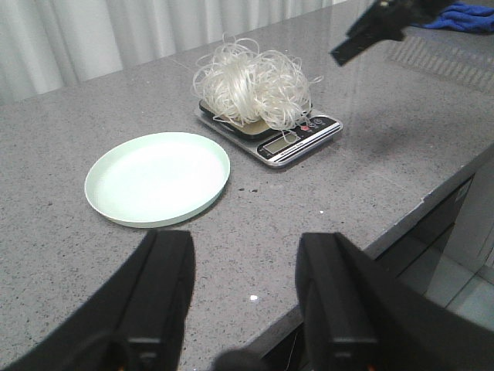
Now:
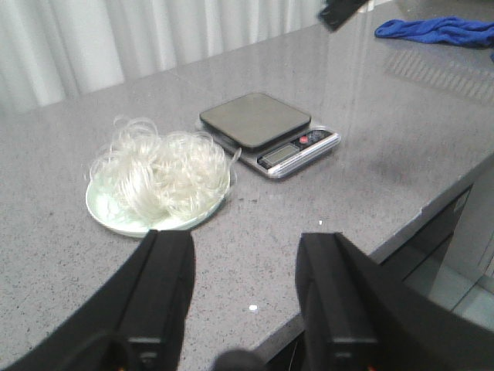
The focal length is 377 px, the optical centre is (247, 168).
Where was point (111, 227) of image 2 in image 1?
[110, 217]
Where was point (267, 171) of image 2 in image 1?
[267, 161]
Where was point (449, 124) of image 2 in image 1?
[452, 112]
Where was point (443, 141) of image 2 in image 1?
[446, 129]
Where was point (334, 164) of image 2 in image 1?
[335, 153]
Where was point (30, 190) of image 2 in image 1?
[28, 180]
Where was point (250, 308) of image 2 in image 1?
[251, 298]
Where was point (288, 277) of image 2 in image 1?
[288, 266]
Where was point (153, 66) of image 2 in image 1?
[153, 53]
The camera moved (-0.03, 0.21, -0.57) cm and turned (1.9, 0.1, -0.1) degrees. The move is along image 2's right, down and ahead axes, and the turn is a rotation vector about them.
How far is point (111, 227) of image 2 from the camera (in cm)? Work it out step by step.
Match in image 1: (110, 217)
Lens distortion: small
Corrected for the turn = (110, 217) rotated by (-1.9, -0.1, 0.1) degrees = (108, 230)
Shift in x = 108 - 111 = -3 px, too small to triangulate
Depth by eye ≈ 43.1 cm
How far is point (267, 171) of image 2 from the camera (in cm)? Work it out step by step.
Match in image 1: (267, 161)
Lens distortion: small
Corrected for the turn = (267, 161) rotated by (-1.9, -0.1, 0.1) degrees = (266, 174)
Shift in y = 174 - 171 = 3 px, too small to triangulate
Depth by eye ≈ 50.4 cm
